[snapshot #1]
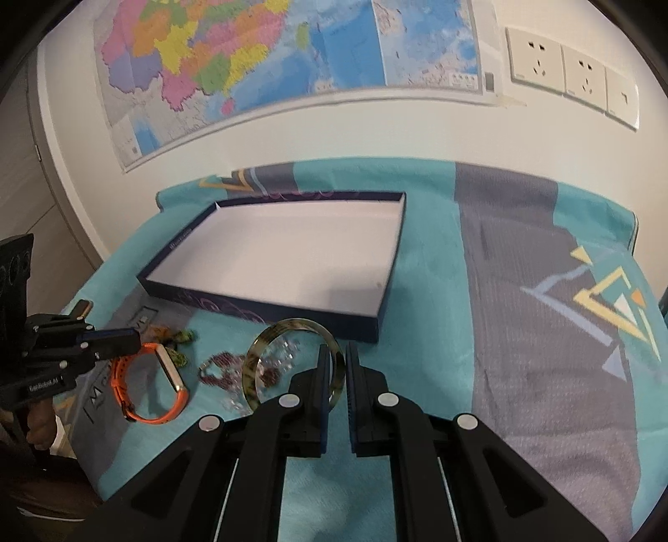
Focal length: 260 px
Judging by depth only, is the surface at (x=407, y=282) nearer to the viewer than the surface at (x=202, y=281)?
yes
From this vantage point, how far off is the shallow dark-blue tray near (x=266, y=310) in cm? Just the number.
19.2
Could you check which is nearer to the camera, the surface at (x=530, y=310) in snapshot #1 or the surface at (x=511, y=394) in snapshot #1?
surface at (x=511, y=394) in snapshot #1
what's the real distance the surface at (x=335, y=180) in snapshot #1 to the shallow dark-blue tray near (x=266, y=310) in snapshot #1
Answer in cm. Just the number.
26.9
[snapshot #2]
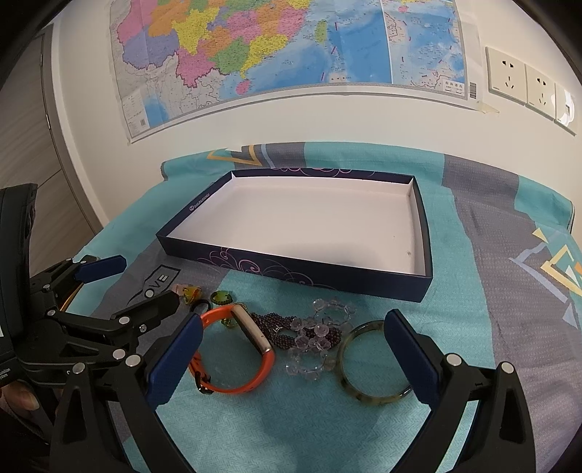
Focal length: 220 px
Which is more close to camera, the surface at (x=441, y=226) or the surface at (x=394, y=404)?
surface at (x=394, y=404)
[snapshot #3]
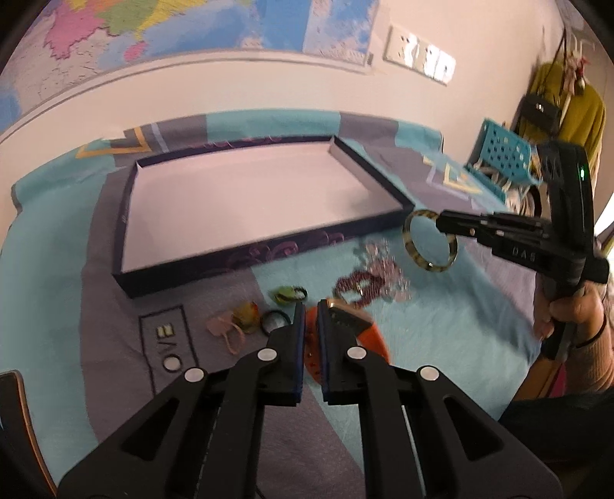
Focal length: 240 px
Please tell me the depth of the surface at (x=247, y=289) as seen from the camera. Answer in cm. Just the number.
17.9
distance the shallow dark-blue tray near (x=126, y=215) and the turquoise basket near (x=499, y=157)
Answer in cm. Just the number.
105.6
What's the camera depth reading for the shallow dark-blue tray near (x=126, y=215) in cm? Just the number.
17.7
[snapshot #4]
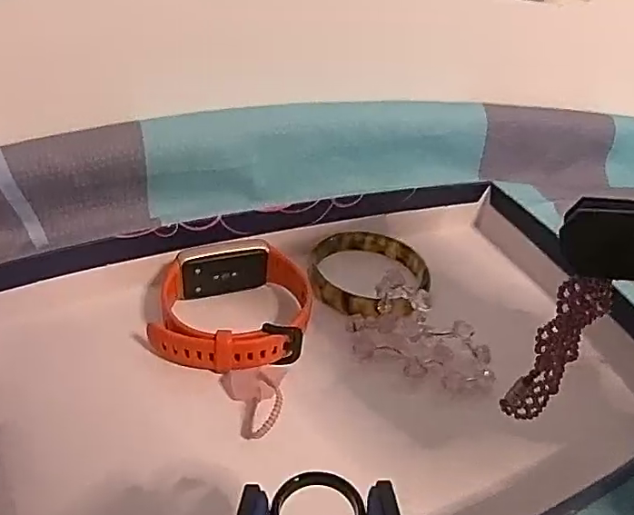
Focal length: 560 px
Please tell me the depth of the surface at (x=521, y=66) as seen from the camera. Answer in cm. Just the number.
42.3
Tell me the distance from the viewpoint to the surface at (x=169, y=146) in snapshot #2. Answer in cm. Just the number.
51.6
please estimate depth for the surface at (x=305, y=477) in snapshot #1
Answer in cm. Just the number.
12.0
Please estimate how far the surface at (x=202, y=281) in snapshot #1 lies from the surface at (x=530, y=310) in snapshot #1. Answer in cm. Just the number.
33.4
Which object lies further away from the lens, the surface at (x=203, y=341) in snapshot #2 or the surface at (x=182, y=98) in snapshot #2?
surface at (x=182, y=98) in snapshot #2
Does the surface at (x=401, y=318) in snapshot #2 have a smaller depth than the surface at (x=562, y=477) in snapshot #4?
yes
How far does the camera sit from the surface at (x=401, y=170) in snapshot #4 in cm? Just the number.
40.0
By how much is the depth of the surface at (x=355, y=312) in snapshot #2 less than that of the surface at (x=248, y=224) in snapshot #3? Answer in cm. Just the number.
5.7
